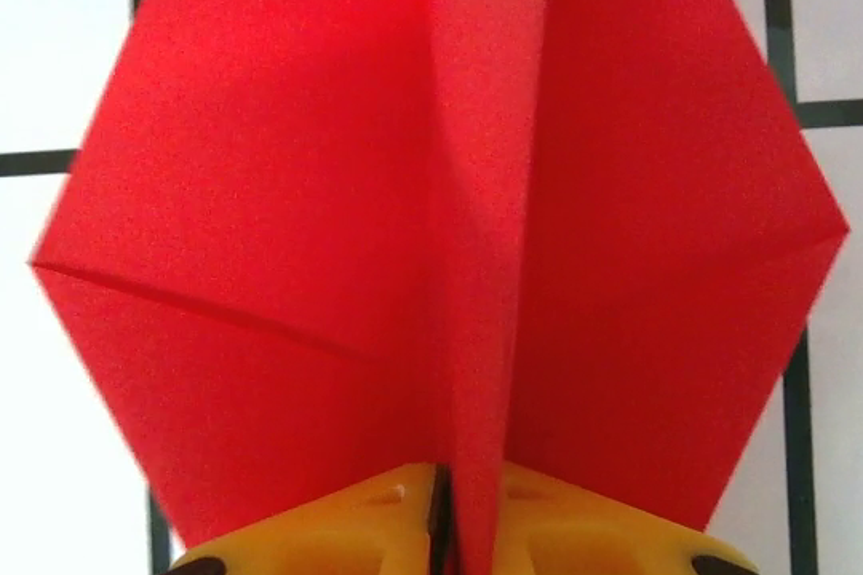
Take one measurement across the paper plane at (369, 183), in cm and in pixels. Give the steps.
True span: about 11.1 cm
Edges: (112, 75), (785, 358)
Apparent span = sqrt((785 - 112)^2 + (358 - 75)^2) = 730 px
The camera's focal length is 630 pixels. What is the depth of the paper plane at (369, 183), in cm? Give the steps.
Depth = focal length * true span / apparent span = 630 * 11.1 / 730 = 9.6 cm
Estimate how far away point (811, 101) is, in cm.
9.3
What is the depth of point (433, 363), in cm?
9.6
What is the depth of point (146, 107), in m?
0.10
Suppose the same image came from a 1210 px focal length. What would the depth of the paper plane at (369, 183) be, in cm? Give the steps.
Depth = focal length * true span / apparent span = 1210 * 11.1 / 730 = 18.4 cm
